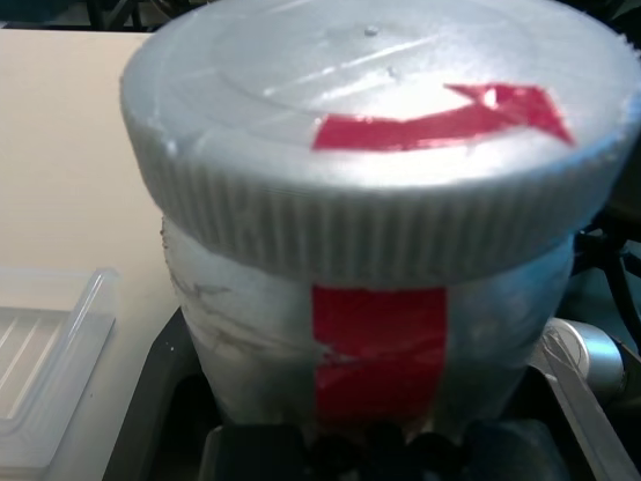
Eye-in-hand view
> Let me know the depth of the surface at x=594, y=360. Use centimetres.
~35.0 cm
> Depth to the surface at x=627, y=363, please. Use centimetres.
~35.0 cm
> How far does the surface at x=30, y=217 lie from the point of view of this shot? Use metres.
~0.319 m
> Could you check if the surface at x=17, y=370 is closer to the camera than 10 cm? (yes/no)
No
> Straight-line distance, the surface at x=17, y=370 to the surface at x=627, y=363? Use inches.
~16.0 in
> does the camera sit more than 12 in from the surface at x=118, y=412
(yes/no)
No
